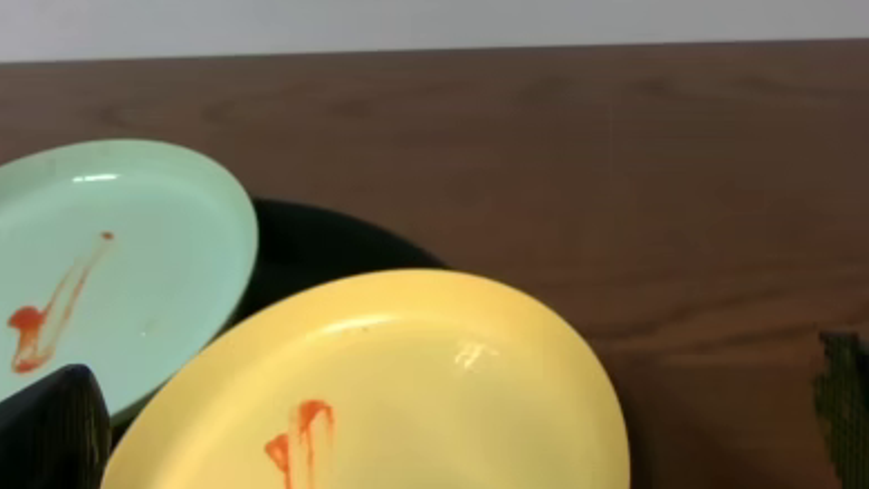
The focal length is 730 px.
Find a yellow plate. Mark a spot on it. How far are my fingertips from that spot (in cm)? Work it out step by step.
Where the fingertips would meet: at (441, 412), depth ≈ 9.5 cm
Yellow plate: at (392, 420), depth ≈ 27.1 cm
Forward = object depth - fingertip depth = 27.1 - 9.5 = 17.6 cm
Right of the fingertips ≈ -1.9 cm
Down from the fingertips ≈ 6.8 cm
Straight-line distance = sqrt(forward^2 + right^2 + down^2) = sqrt(17.6^2 + (-1.9)^2 + 6.8^2) = 19.0 cm
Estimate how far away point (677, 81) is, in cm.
53.7
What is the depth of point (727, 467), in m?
0.266
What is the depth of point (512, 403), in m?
0.268
